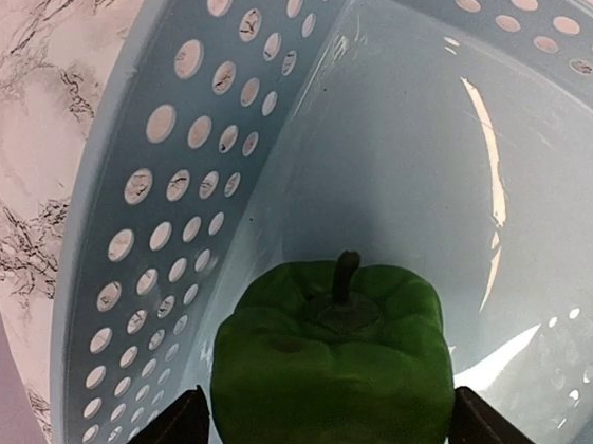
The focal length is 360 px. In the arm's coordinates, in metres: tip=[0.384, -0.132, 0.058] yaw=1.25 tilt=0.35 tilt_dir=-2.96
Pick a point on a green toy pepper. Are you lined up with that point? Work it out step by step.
Green toy pepper: pixel (332, 378)
Where the gripper would land: (327, 410)
Error right in the image: about 0.005 m
Error up in the image: about 0.021 m
Image right, in the arm's axes = (cos(yaw), sin(yaw)) = (cos(1.25), sin(1.25)) = (0.315, 0.949)
Image up, in the arm's axes = (-sin(yaw), cos(yaw)) = (-0.949, 0.315)
Move = error right * image right + error up * image up = 0.005 * (0.315, 0.949) + 0.021 * (-0.949, 0.315) = (-0.018, 0.011) m
Goal = tip + move = (0.384, -0.132) + (-0.018, 0.011) = (0.366, -0.121) m
Distance to move = sqrt((-0.018)^2 + 0.011^2) = 0.021 m
Lined up (within 0.02 m)? 0.021 >= 0.02, so no
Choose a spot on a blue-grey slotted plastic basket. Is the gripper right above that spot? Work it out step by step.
Blue-grey slotted plastic basket: pixel (442, 119)
Where the gripper would land: (327, 410)
Error right in the image: about 0.036 m
Error up in the image: about 0.086 m
Image right, in the arm's axes = (cos(yaw), sin(yaw)) = (cos(1.25), sin(1.25)) = (0.315, 0.949)
Image up, in the arm's axes = (-sin(yaw), cos(yaw)) = (-0.949, 0.315)
Move = error right * image right + error up * image up = 0.036 * (0.315, 0.949) + 0.086 * (-0.949, 0.315) = (-0.070, 0.061) m
Goal = tip + move = (0.384, -0.132) + (-0.070, 0.061) = (0.314, -0.071) m
Distance to move = sqrt((-0.070)^2 + 0.061^2) = 0.093 m
Lined up (within 0.02 m)? 0.093 >= 0.02, so no
